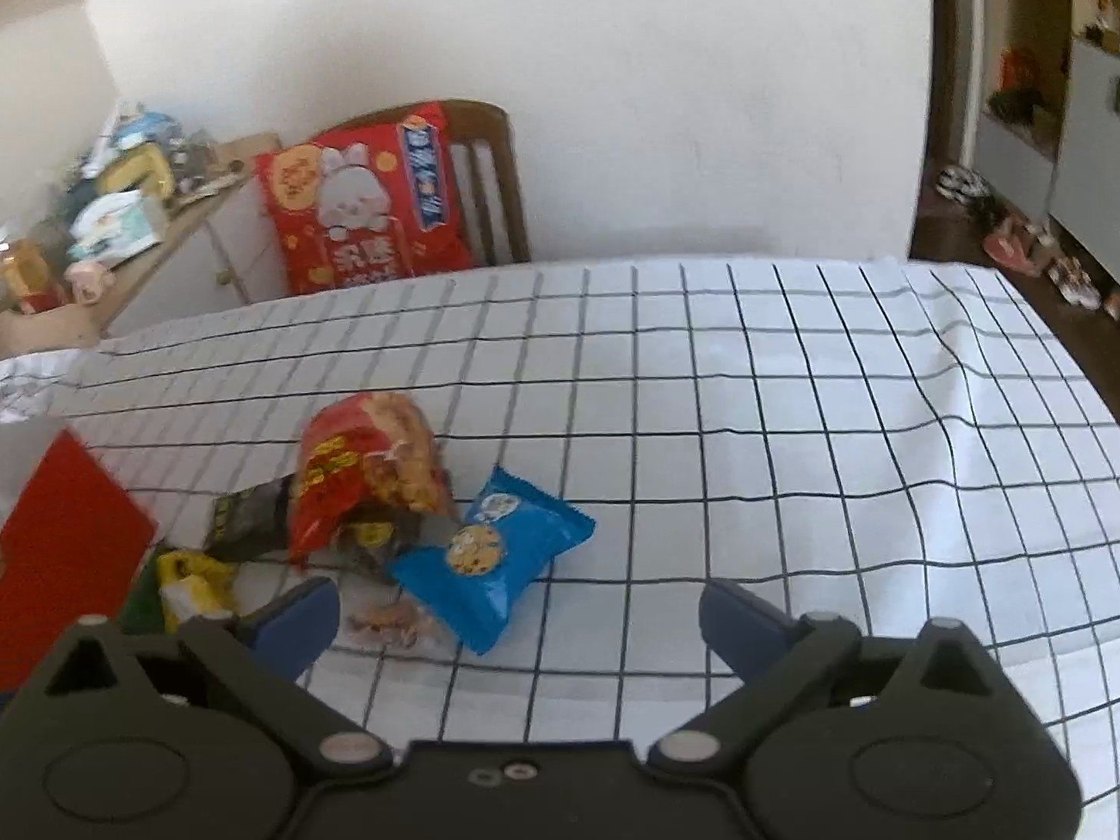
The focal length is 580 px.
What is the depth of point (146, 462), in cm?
39.7
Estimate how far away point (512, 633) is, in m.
0.257
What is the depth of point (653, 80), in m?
0.831
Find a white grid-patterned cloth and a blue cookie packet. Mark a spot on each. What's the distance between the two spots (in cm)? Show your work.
White grid-patterned cloth: at (883, 447), depth ≈ 28.1 cm
Blue cookie packet: at (516, 527), depth ≈ 25.7 cm
Gap in the image plane ≈ 21.1 cm
Depth gap = 28.1 − 25.7 = 2.4 cm
Distance = √(gap in the image plane² + depth gap²) = √(21.1² + 2.4²) = 21.2 cm
